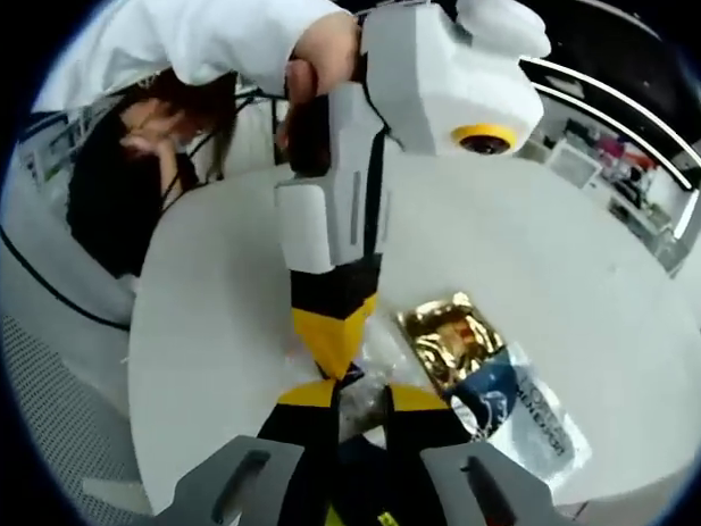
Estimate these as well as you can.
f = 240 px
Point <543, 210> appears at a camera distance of 32.4 centimetres.
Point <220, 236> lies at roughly 21.9 centimetres from the camera.
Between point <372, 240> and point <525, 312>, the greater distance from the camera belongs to point <525, 312>.
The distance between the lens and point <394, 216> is 25.3 centimetres.
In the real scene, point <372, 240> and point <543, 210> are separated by 40.0 centimetres, point to point.
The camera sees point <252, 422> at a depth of 10.0 centimetres.
